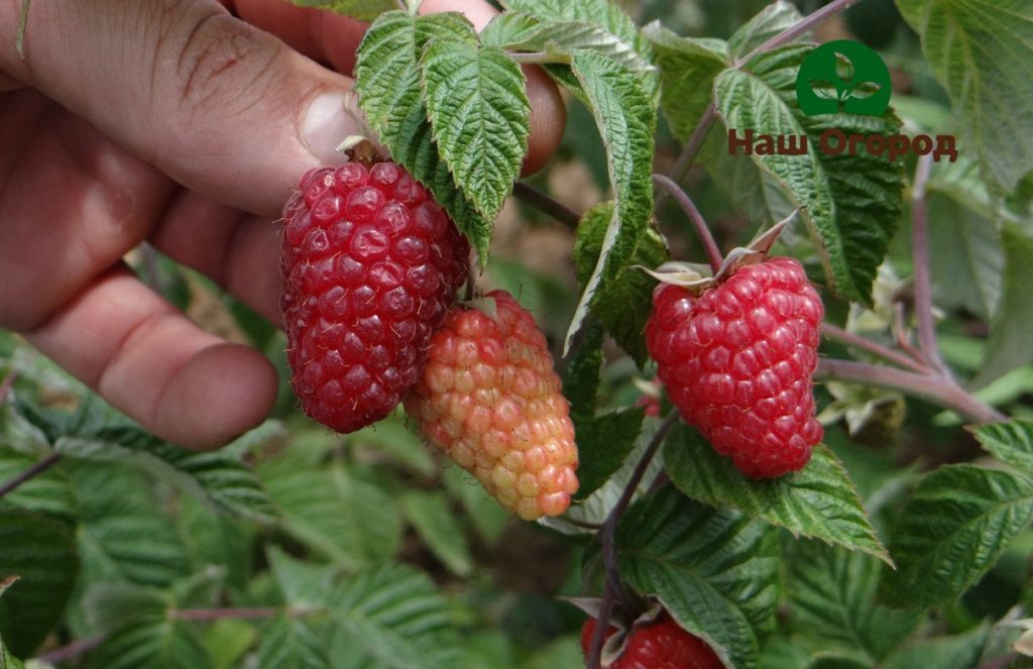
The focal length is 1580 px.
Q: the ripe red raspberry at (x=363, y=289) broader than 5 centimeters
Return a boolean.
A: False
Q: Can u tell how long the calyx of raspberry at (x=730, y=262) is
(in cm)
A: Roughly 2.3 centimeters.
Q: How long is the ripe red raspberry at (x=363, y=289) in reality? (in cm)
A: Roughly 3.9 centimeters at its longest.
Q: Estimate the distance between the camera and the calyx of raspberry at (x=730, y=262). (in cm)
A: About 24.0 centimeters.
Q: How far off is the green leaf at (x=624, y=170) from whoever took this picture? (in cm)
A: 22.4 centimeters or so.
